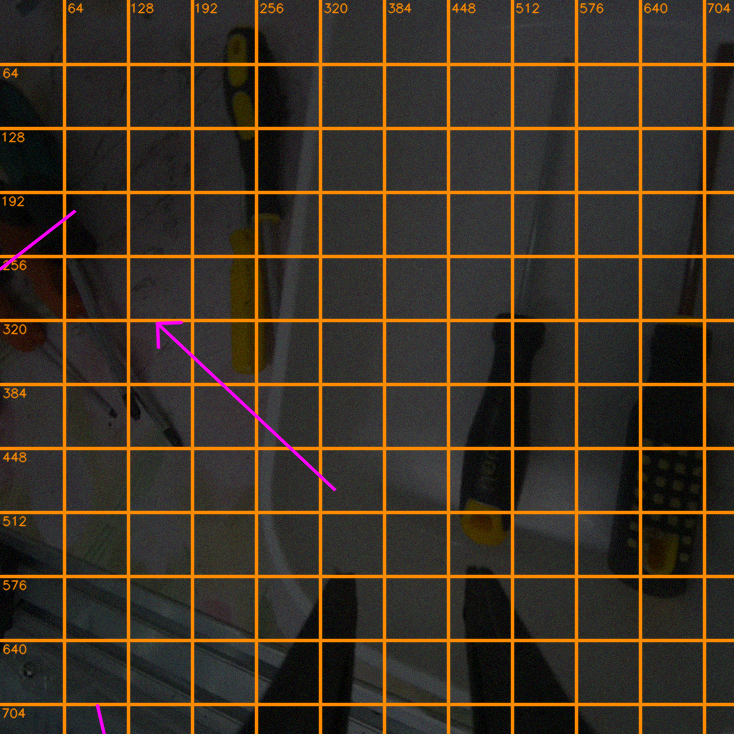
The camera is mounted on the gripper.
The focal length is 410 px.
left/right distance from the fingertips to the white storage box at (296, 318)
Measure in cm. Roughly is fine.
left by 4cm
